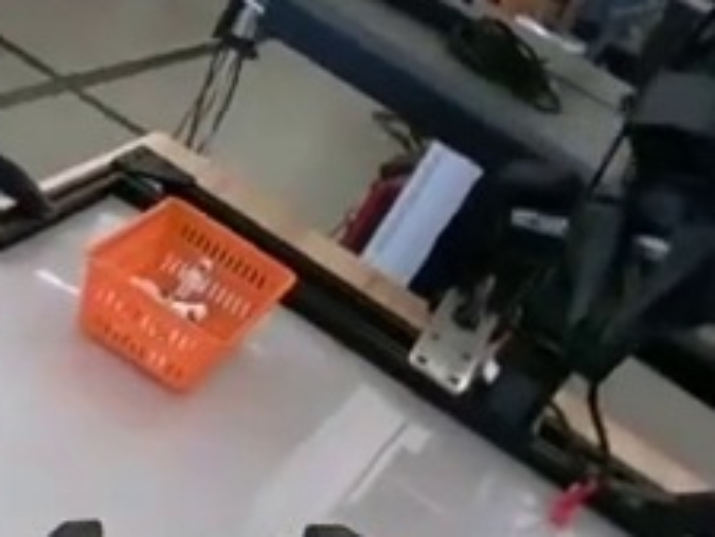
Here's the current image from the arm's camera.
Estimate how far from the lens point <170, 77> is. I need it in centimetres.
Somewhere near 400.3 cm.
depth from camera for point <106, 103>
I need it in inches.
About 137.4 in from the camera.
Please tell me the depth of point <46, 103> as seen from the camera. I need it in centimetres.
Somewhere near 324.8 cm.
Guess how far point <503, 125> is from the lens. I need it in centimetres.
117.9 cm, roughly.
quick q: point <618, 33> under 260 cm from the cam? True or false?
True.
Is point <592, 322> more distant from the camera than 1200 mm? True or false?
False.
